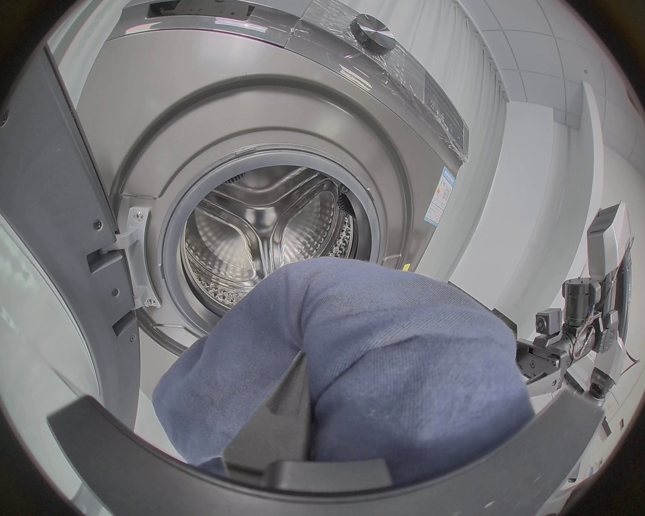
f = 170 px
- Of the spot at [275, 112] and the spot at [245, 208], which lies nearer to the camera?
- the spot at [275, 112]
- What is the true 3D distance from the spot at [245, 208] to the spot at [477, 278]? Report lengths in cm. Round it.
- roughly 249 cm
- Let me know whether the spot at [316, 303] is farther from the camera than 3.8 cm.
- yes
